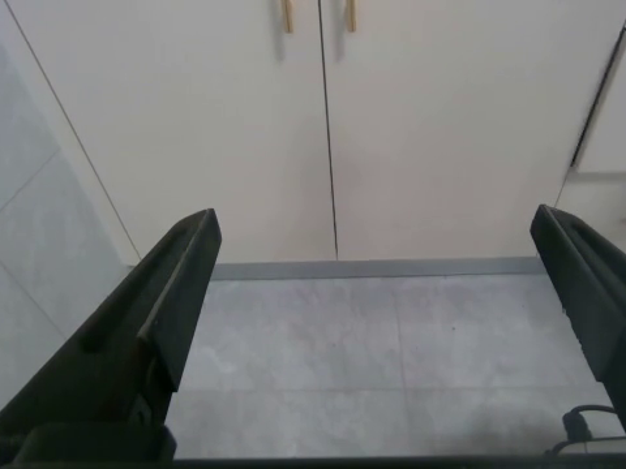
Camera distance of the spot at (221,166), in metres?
0.742 metres
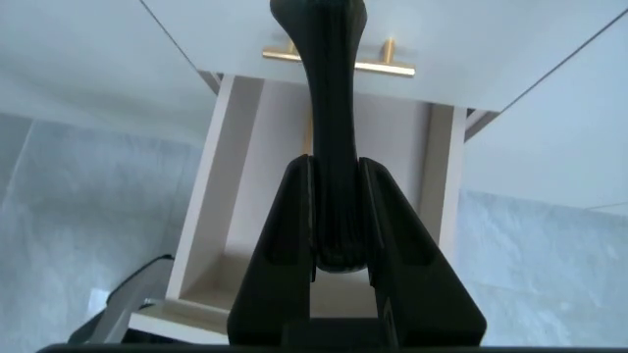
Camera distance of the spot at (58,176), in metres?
1.070 metres
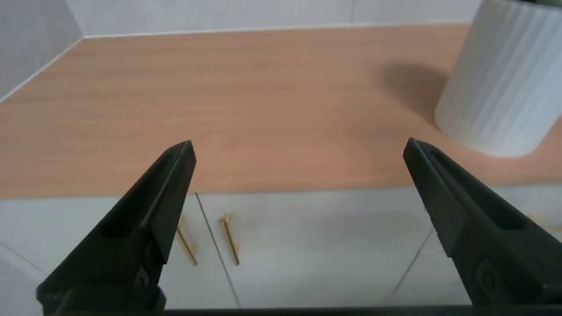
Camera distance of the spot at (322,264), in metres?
0.620 metres
